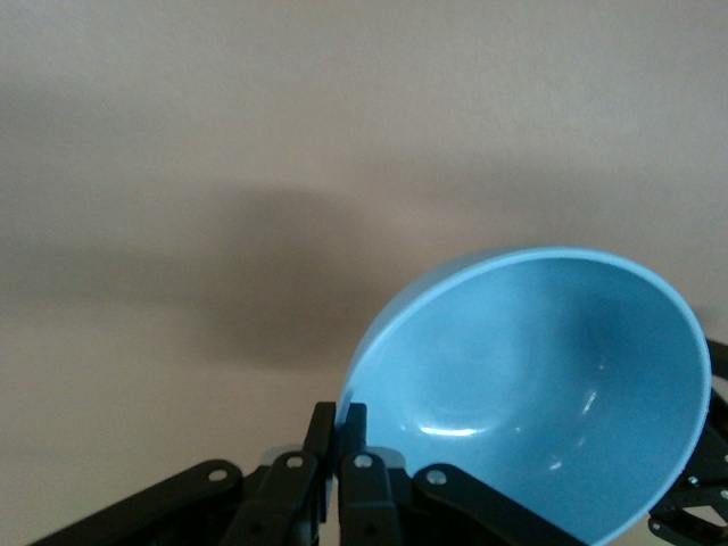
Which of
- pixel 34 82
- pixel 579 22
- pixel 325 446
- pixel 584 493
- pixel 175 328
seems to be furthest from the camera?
pixel 175 328

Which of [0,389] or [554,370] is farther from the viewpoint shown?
[0,389]

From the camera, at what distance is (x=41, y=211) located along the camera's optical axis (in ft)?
0.920

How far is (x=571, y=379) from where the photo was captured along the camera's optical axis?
0.190m

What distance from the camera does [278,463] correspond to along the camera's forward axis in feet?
0.386

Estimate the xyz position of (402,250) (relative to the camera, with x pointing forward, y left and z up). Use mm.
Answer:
(318, -25, 19)

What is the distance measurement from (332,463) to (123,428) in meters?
0.281

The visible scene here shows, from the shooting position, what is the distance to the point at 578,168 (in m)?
0.310

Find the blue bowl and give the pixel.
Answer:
(535, 388)

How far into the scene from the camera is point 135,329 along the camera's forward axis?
1.042ft

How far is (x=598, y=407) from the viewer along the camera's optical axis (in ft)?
0.605

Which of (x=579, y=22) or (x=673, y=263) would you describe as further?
(x=673, y=263)

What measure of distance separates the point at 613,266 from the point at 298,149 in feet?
0.666

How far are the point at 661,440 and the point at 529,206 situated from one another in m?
0.191

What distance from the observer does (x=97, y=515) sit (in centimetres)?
9.7

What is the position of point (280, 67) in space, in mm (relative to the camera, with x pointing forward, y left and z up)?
(266, 53, 128)

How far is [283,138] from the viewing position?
28.1 centimetres

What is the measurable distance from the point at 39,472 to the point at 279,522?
0.378 metres
